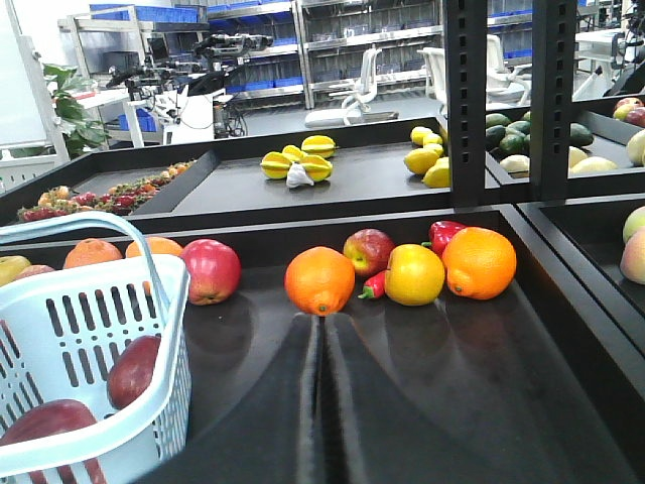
further back: the spot at pixel [471, 92] or the spot at pixel [382, 393]:
the spot at pixel [471, 92]
the spot at pixel [293, 377] distance to camera:
8.6 centimeters
dist the spot at pixel [463, 167] to the spot at pixel [575, 291]:
31.2 centimeters
the spot at pixel [61, 171] observed depth:
149.7 centimeters
